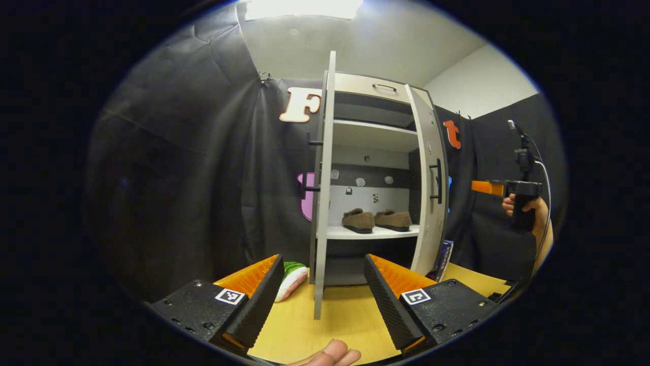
Going straight from the shoe cabinet @ column 375, row 168 to the surface at column 422, row 147 covers 17.2 in.
The camera sees the surface at column 287, row 177 at a depth of 33.8 in.
The segment joining the surface at column 317, row 73 and the surface at column 389, row 299 has a length of 91.5 in.
The extra depth of the surface at column 317, row 73 over the shoe cabinet @ column 375, row 168 is 31.0 in.
